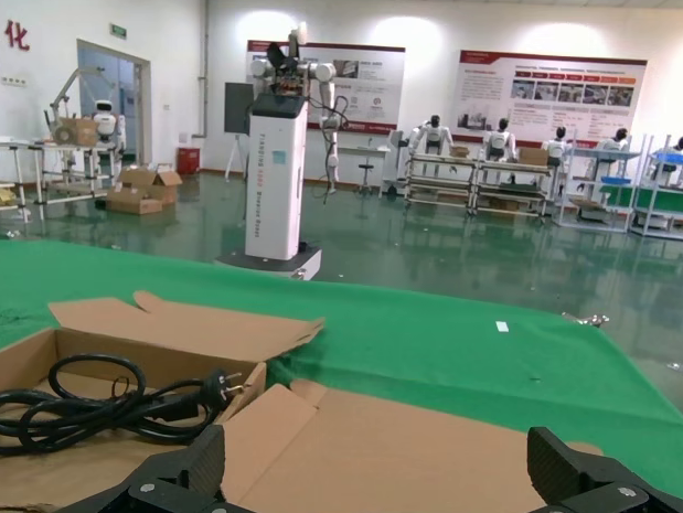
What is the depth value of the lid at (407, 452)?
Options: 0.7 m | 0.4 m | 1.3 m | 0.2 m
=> 0.4 m
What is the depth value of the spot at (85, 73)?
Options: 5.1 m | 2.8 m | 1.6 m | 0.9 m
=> 5.1 m
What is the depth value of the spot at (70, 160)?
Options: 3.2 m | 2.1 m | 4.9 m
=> 4.9 m
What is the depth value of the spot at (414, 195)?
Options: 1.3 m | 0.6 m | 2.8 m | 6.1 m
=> 6.1 m
